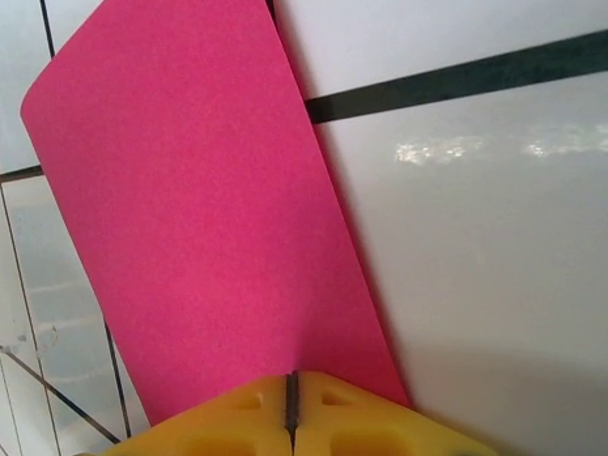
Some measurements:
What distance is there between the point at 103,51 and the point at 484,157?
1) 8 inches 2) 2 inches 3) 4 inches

3) 4 inches

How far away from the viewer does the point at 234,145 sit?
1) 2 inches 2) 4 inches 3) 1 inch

2) 4 inches

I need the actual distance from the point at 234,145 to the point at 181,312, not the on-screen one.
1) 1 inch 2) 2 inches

2) 2 inches

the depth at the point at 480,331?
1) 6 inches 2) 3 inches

2) 3 inches

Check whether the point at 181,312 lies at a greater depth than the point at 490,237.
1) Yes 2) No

1) Yes

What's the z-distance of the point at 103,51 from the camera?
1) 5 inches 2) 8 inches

1) 5 inches

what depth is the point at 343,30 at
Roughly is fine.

3 inches

